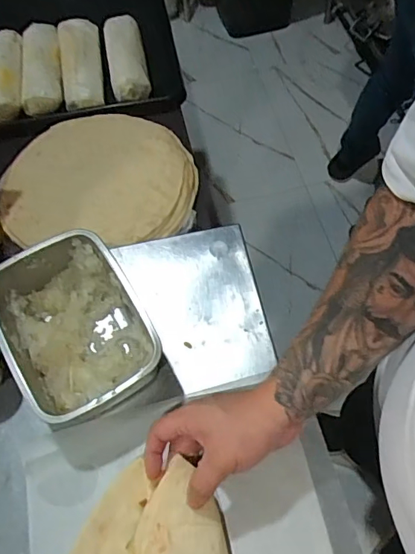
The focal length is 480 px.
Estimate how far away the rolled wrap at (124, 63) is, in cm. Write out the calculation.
Edge pixels: (117, 16), (134, 101)
True span ≈ 14.0 cm
Span in pixels = √((134 − 117)² + (101 − 16)²) = 87 px
Distance from the camera = focal length × true span / span in pixels = 480 × 14.0 / 87 = 77.2 cm
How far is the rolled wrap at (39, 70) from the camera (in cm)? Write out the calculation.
Edge pixels: (42, 23), (42, 114)
True span ≈ 14.4 cm
Span in pixels = 114 − 23 = 91 px
Distance from the camera = focal length × true span / span in pixels = 480 × 14.4 / 91 = 76.0 cm
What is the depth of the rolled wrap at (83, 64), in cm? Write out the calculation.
Edge pixels: (76, 18), (85, 108)
True span ≈ 14.5 cm
Span in pixels = √((85 − 76)² + (108 − 18)²) = 90 px
Distance from the camera = focal length × true span / span in pixels = 480 × 14.5 / 90 = 77.3 cm
